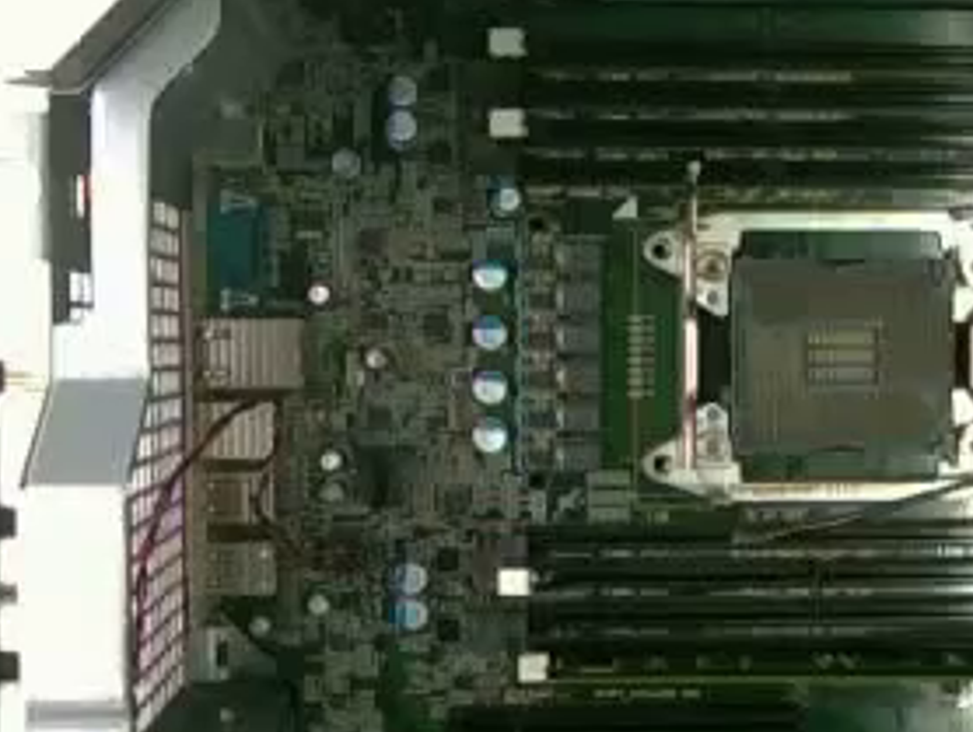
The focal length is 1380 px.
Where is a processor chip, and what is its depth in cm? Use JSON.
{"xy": [845, 344], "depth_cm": 35.9}
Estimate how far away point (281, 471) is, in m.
0.349
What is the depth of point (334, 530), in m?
0.356
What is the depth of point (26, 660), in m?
0.208
